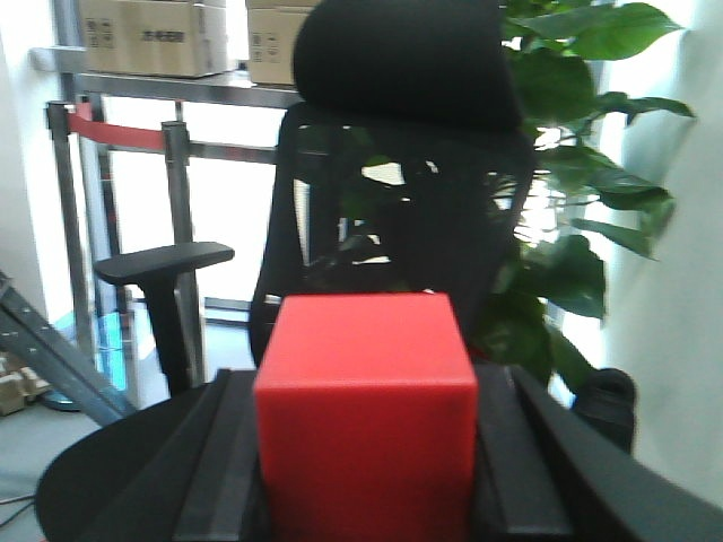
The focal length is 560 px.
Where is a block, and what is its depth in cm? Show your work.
Pixel: (364, 429)
Endpoints: (257, 417), (476, 417)
Apparent size = 476 - 257 = 219 px
Actual size ~ 3.5 cm
Distance from the camera = focal length * actual size / apparent size = 560 * 3.5 / 219 = 8.9 cm
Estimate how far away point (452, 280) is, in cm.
88.8
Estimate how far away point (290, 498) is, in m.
0.08
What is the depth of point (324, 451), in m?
0.09
